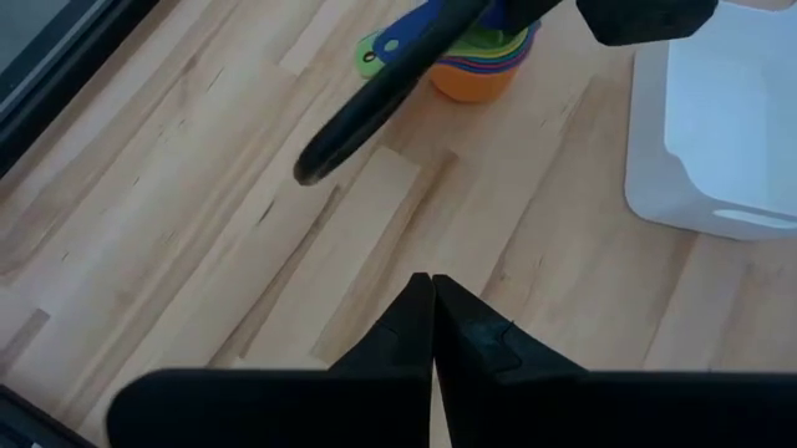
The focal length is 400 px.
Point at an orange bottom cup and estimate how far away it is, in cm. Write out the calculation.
Position in the image: (468, 87)
Edges: (432, 83), (506, 85)
Span in the image = √((506 - 432)² + (85 - 83)²) = 74 px
Real span ≈ 6.3 cm
Depth = focal length · real span / span in the image = 400 · 6.3 / 74 = 34.1 cm
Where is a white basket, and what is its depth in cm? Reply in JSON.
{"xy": [712, 137], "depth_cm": 35.8}
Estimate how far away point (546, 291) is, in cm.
32.3
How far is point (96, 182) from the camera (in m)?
0.328
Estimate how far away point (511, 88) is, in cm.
36.3
